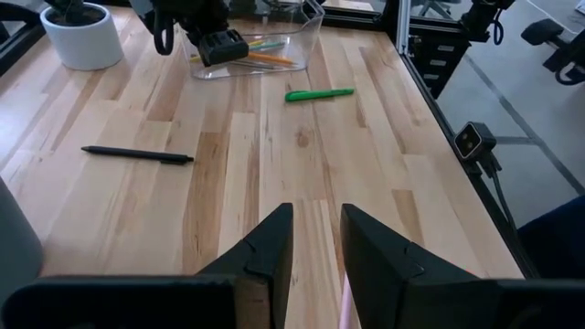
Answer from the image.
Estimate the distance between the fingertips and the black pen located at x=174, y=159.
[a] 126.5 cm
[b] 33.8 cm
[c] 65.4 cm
b
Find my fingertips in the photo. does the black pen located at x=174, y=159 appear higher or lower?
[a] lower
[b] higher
b
